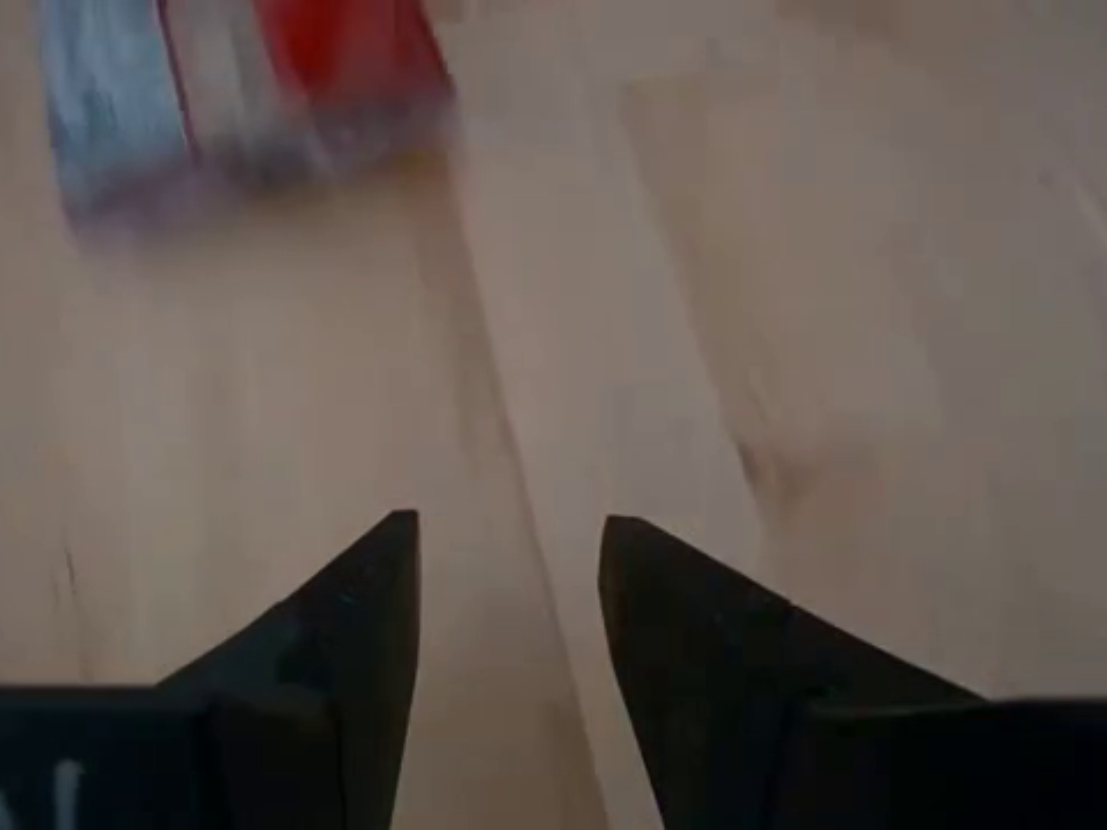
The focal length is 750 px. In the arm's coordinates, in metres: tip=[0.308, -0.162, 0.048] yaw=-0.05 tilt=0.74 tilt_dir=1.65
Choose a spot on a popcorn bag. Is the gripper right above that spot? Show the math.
Popcorn bag: pixel (220, 95)
Going straight down, the gripper lands at: (531, 605)
Gap right in the picture: about -0.073 m
Gap up in the picture: about 0.125 m
Picture right, in the arm's axes = (cos(yaw), sin(yaw)) = (cos(-0.05), sin(-0.05)) = (0.999, -0.050)
Picture up, in the arm's axes = (-sin(yaw), cos(yaw)) = (0.050, 0.999)
Move = gap right * picture right + gap up * picture up = -0.073 * (0.999, -0.050) + 0.125 * (0.050, 0.999) = (-0.067, 0.129) m
Goal = tip + move = (0.308, -0.162) + (-0.067, 0.129) = (0.241, -0.033) m
Distance to move = sqrt((-0.067)^2 + 0.129^2) = 0.145 m
Lined up (within 0.02 m)? 0.145 >= 0.02, so no
